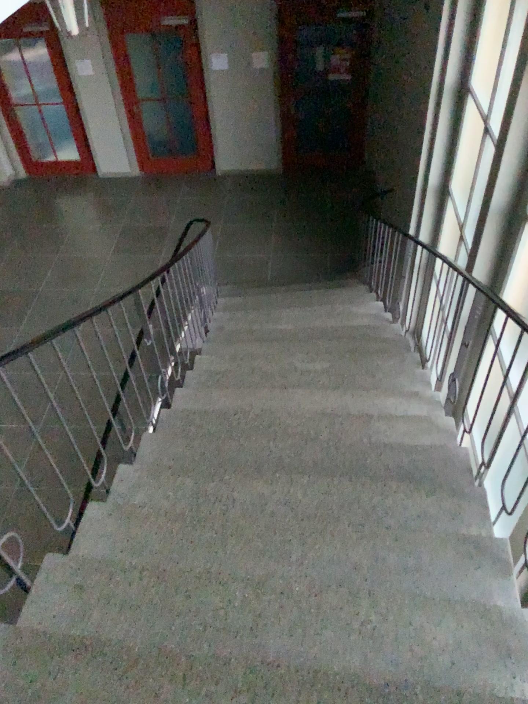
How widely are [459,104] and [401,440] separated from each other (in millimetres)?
2797

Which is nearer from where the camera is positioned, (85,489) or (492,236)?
(85,489)

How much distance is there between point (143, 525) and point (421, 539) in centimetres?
106

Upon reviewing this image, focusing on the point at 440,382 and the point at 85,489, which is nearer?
the point at 85,489

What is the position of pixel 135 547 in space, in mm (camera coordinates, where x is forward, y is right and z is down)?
(2125, -469, 742)

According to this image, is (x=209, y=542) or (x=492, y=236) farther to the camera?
(x=492, y=236)

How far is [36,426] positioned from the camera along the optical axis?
6.27ft

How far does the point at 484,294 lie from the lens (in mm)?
2777

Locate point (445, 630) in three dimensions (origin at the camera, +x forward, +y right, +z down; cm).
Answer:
(178, 56, 87)

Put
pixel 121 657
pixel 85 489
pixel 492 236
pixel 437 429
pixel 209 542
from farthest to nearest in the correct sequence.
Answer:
pixel 492 236 → pixel 437 429 → pixel 85 489 → pixel 209 542 → pixel 121 657

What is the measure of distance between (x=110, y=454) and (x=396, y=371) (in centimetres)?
202

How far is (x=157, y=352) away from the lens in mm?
3289

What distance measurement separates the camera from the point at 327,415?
322 cm

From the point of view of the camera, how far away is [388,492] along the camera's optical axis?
2498 millimetres

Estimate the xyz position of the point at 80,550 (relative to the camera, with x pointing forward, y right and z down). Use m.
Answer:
(2.13, -0.67, 0.75)

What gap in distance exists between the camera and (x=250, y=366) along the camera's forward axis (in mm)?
4020

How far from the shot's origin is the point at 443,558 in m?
2.10

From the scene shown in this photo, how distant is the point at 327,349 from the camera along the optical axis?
4.30 meters

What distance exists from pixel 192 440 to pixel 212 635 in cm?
127

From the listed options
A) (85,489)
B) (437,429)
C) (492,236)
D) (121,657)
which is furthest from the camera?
(492,236)

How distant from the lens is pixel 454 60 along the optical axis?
4316 mm

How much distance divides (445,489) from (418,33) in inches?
161

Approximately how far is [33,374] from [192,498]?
2.97 feet
